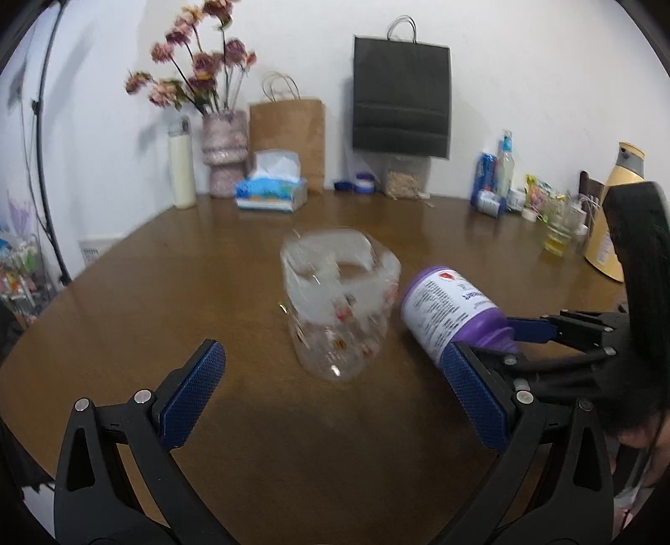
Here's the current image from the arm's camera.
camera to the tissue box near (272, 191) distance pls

50.3 cm

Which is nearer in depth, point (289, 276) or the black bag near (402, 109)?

point (289, 276)

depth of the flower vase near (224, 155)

58.3 cm

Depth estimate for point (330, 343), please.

15.0 cm

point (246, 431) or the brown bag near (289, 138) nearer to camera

point (246, 431)

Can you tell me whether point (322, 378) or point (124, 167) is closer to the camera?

point (322, 378)

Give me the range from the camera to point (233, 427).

13.6 cm

